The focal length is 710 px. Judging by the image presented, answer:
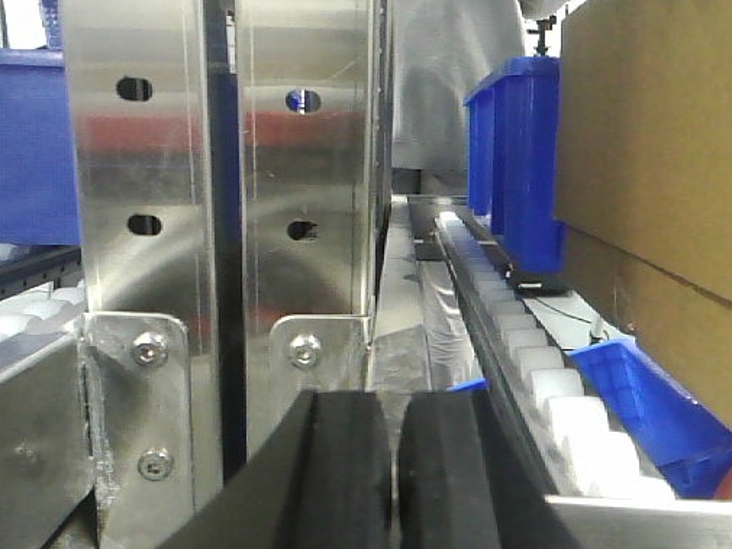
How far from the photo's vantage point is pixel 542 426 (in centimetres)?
29.7

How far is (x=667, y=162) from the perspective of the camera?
0.311m

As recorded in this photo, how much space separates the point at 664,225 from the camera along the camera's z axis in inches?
12.66

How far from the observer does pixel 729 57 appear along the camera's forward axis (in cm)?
25.3

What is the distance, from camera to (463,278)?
1.884 ft

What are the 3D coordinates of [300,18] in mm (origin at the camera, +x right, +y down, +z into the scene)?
(-24, -93, 256)

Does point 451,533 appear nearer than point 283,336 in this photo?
Yes

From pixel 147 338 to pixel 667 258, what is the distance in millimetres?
225

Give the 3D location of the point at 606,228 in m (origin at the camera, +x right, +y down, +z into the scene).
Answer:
(0.143, -0.028, 0.423)

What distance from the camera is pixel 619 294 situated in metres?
0.414

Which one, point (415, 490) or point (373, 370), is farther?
point (373, 370)

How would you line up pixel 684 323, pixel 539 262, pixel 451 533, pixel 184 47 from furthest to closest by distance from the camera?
1. pixel 539 262
2. pixel 684 323
3. pixel 184 47
4. pixel 451 533

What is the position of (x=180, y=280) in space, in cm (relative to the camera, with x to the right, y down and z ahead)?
(-7.1, 0.2, 27.7)

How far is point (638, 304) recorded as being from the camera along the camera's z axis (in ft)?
1.250

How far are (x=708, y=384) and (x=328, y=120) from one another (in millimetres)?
185

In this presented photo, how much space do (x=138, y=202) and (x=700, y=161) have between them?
0.216 meters

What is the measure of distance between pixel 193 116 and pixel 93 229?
0.058 meters

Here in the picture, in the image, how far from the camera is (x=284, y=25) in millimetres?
257

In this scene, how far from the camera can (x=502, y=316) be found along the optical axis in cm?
45.3

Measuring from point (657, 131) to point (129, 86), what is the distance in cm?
22.7

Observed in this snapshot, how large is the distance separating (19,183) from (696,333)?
0.621 m

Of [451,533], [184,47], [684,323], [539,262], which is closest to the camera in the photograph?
[451,533]

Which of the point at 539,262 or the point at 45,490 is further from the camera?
the point at 539,262
